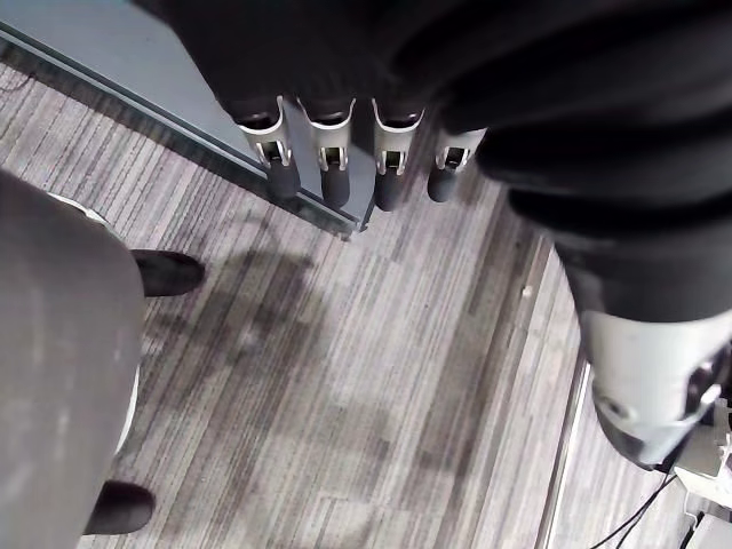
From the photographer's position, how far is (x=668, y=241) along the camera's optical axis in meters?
0.063

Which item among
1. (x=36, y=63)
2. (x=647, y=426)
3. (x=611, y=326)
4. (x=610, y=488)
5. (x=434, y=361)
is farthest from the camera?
(x=610, y=488)

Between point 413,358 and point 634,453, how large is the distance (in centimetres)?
62.5

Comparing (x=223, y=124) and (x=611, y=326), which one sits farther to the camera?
(x=223, y=124)

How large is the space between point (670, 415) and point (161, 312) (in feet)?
1.986

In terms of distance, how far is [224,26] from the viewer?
6.5cm

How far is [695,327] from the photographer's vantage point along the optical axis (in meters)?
0.078

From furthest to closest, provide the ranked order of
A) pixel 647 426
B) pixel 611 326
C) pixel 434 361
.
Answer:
1. pixel 434 361
2. pixel 647 426
3. pixel 611 326

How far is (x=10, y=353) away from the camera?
0.429 ft

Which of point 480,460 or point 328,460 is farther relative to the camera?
point 480,460

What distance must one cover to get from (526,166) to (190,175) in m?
0.609

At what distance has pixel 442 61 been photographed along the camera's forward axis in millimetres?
60

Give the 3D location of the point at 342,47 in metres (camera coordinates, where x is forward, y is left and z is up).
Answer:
(0.066, 0.007, 0.044)

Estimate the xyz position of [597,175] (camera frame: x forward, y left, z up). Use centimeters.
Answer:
(6.0, -3.7, 1.9)

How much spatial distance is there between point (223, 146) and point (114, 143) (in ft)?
0.592

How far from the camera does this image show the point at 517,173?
7.1 centimetres

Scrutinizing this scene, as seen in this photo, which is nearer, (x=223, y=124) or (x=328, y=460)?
(x=223, y=124)

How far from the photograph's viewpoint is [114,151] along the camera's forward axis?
510mm

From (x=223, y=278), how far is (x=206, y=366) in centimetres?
14.5

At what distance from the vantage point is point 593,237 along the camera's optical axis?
0.069 meters

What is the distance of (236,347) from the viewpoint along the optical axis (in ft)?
1.926

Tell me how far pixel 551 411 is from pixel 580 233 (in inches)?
40.39

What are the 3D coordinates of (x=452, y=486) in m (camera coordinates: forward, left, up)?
(0.784, -0.166, -0.451)
